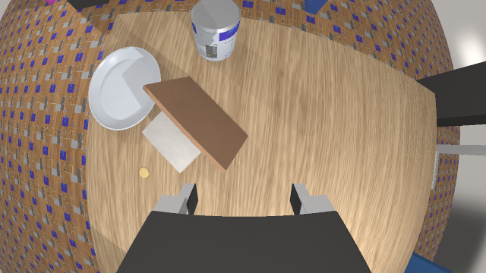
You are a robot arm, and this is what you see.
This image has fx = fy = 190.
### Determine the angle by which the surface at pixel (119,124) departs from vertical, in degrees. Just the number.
51

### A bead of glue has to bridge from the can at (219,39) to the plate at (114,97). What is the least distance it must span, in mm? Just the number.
78

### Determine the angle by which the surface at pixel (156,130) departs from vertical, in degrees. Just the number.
90

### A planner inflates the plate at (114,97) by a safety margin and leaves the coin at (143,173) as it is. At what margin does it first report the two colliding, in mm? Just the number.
77

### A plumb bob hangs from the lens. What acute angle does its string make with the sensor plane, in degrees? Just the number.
82

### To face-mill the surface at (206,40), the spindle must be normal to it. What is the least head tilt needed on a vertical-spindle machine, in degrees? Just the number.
90

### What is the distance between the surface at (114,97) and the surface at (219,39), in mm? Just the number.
233

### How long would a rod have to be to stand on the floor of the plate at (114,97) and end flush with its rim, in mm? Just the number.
15

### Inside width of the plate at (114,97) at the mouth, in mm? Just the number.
161

